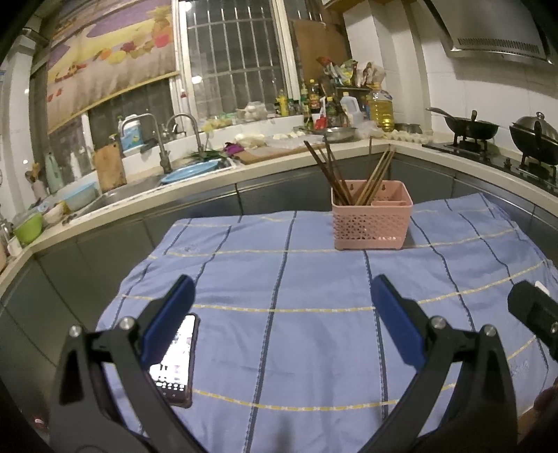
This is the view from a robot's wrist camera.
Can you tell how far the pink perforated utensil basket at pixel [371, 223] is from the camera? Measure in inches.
15.6
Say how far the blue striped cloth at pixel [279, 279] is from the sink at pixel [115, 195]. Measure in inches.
39.4
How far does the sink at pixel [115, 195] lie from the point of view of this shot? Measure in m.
0.856
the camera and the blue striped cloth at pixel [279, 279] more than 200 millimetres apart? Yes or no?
yes
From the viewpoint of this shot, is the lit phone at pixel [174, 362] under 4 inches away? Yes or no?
no
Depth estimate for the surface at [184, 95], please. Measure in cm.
101.3
